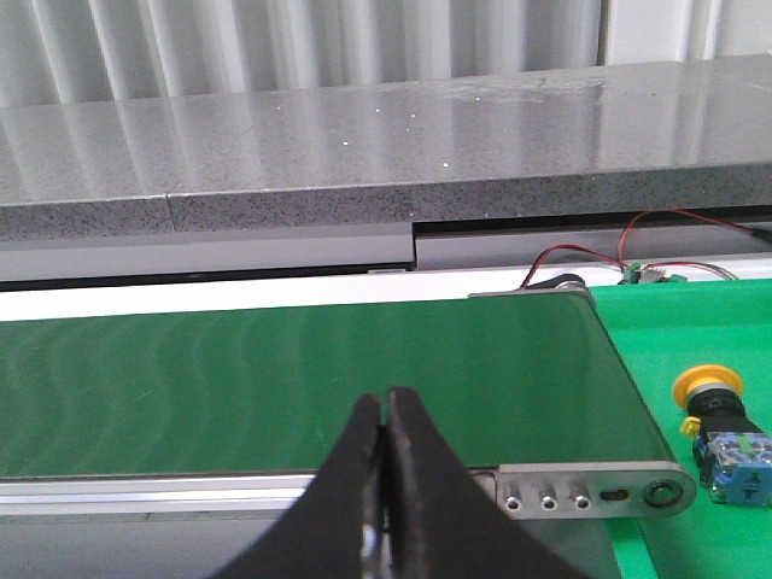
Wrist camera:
Input: Is the button leftwards compared to the claw?
Output: Nope
Input: Along the line the hand is pointing, how far ahead of the fingertips does the button lie?
Output: 0.170 meters
